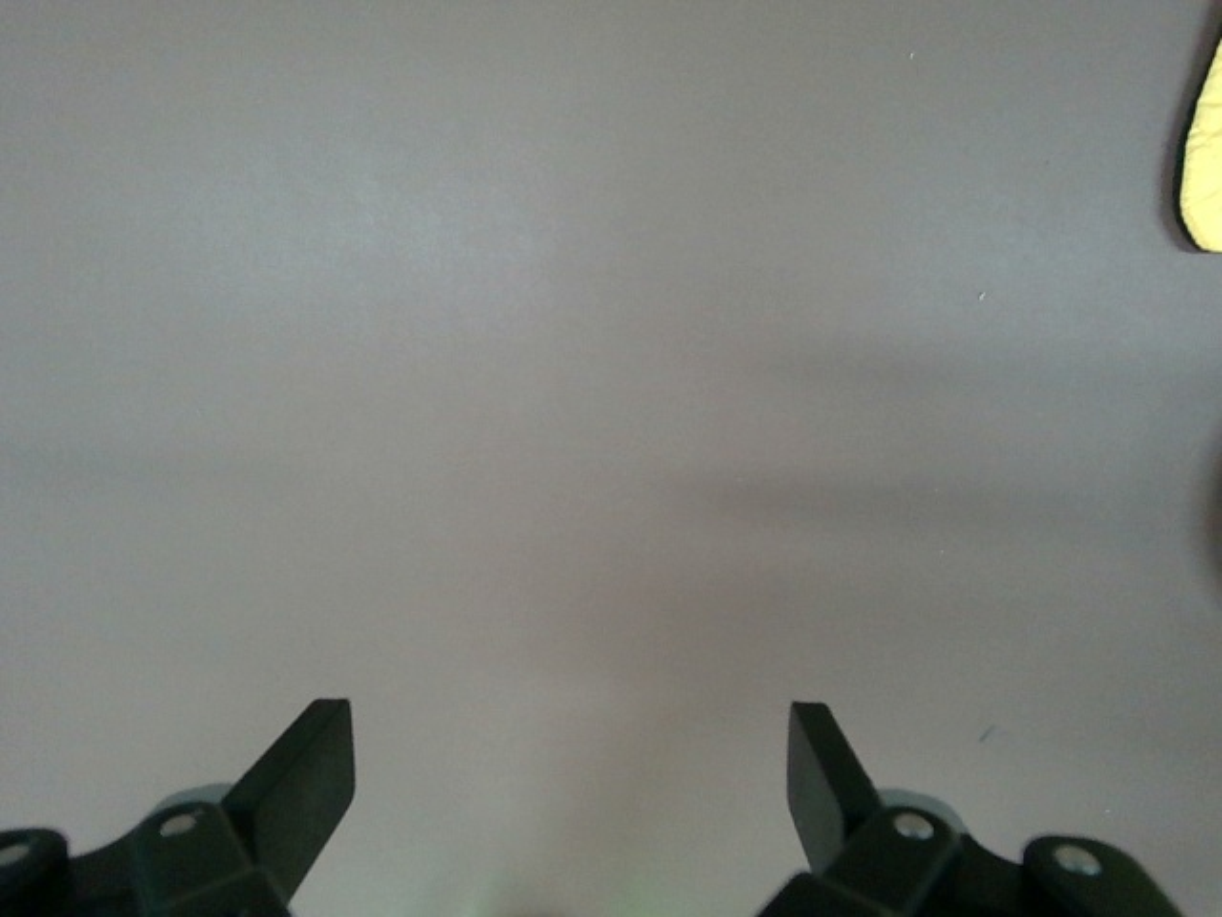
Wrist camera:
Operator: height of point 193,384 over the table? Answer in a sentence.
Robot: It's 0 millimeters up.
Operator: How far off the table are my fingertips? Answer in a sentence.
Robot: The tips are 442 millimeters up.
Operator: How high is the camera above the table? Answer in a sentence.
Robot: The camera is at 587 millimeters.
